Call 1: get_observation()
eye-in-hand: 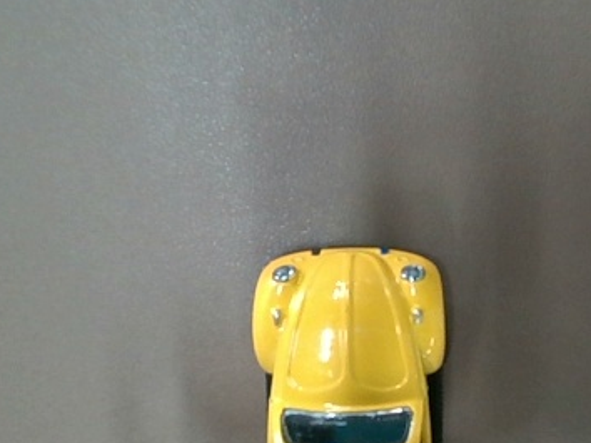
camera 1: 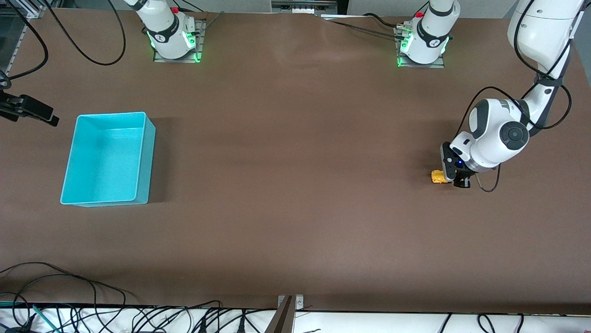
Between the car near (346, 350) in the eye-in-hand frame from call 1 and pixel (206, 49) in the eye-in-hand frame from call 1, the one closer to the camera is the car near (346, 350) in the eye-in-hand frame from call 1.
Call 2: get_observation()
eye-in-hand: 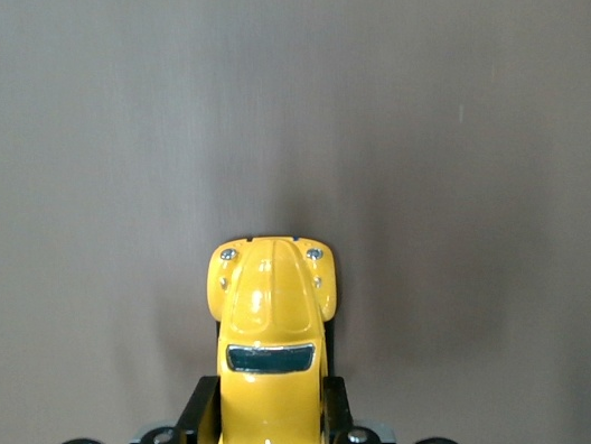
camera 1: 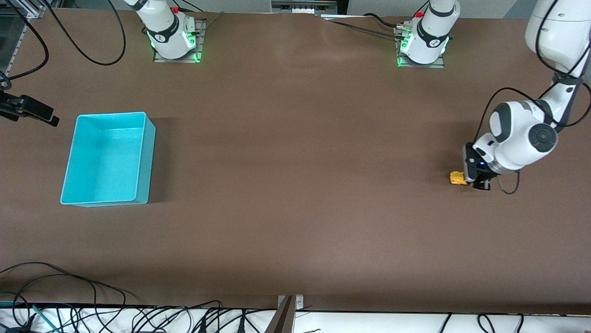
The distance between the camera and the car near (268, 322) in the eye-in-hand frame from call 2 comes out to 139 millimeters.
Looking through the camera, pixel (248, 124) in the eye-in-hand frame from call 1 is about 168 millimeters away.
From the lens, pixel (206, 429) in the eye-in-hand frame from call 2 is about 135 millimeters away.
